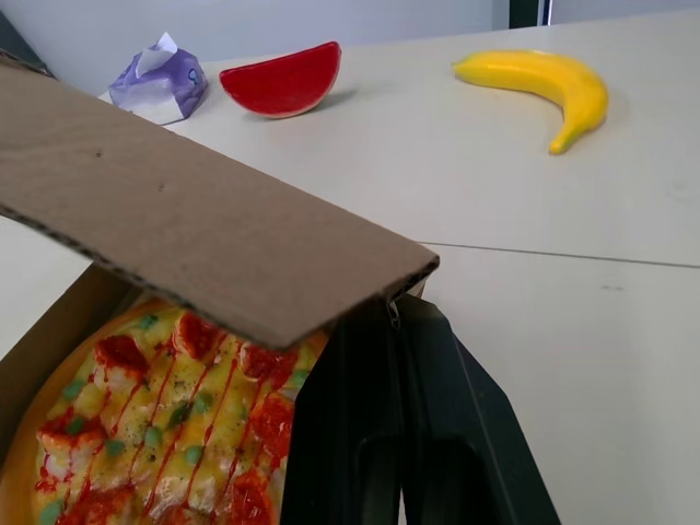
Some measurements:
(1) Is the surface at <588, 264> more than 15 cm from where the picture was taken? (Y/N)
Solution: Y
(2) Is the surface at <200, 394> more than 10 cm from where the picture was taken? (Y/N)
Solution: Y
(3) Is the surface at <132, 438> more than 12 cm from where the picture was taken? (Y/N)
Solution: Y
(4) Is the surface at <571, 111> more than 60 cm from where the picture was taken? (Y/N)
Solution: N
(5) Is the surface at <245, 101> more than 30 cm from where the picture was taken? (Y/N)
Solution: Y
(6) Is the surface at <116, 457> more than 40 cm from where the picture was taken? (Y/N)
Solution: N
